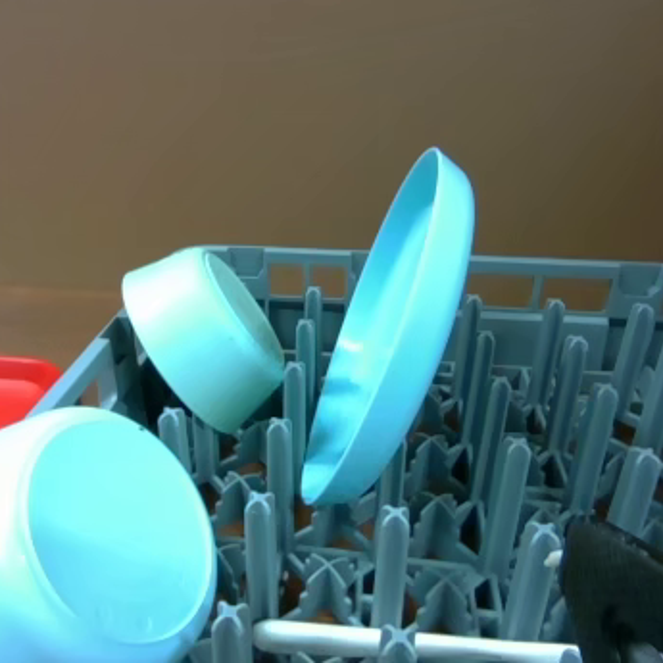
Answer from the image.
Is the blue bowl at pixel <81, 531> still farther away than 2 inches along the line the tool tip is pointing? Return a boolean.
True
Measure the sideways offset of the blue bowl at pixel <81, 531> from the jaws.
About 2.4 inches to the left, I think.
